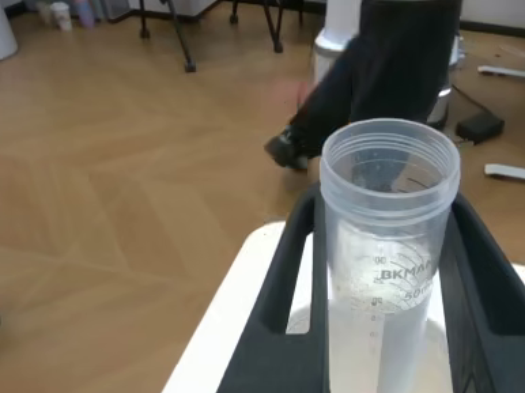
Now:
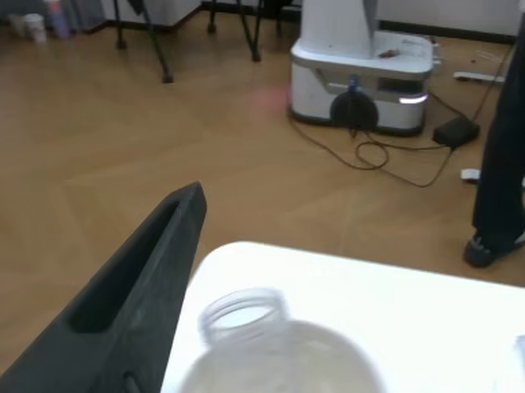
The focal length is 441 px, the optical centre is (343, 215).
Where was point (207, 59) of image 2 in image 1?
[229, 49]
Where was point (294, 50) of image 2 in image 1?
[318, 42]
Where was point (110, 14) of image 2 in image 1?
[135, 3]
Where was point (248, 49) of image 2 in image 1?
[270, 40]
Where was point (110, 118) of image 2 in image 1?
[134, 106]
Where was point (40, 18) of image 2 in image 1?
[66, 6]
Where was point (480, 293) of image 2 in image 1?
out of view
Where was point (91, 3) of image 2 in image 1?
out of view
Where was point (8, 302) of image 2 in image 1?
[34, 284]
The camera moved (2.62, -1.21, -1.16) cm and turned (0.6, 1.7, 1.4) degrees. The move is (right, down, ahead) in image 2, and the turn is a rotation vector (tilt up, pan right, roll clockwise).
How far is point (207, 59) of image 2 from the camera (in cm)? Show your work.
Match in image 1: (229, 49)
Lens distortion: small
Without the rotation = (229, 49) rotated by (-0.6, -1.7, -1.4) degrees = (211, 56)
Parallax in x = 211 - 207 = 4 px, too small to triangulate
Estimated depth: about 232.7 cm
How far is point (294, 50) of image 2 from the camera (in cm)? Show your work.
Match in image 1: (318, 42)
Lens distortion: small
Without the rotation = (318, 42) rotated by (-0.6, -1.7, -1.4) degrees = (301, 48)
Parallax in x = 301 - 294 = 7 px, too small to triangulate
Estimated depth: about 173.2 cm
